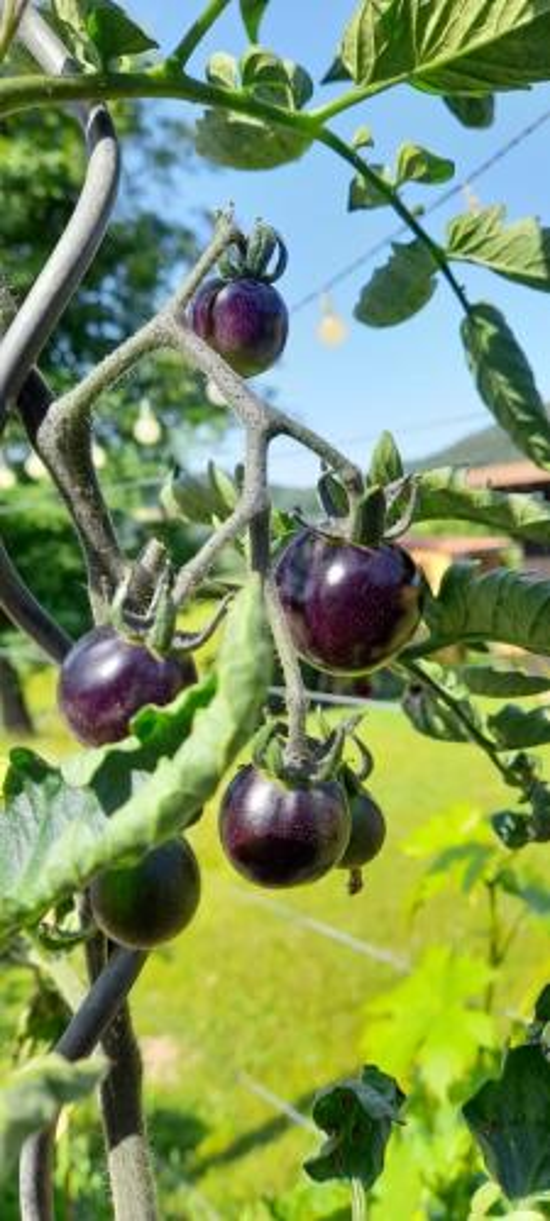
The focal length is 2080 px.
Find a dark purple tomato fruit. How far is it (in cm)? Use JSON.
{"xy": [348, 601], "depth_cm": 42.6}
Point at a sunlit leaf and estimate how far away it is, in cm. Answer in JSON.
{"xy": [355, 1126], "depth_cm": 52.2}
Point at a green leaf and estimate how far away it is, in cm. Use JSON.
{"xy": [433, 1019], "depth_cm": 103.1}
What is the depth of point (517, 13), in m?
0.438
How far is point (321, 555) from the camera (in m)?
0.432
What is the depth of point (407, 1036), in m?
1.036
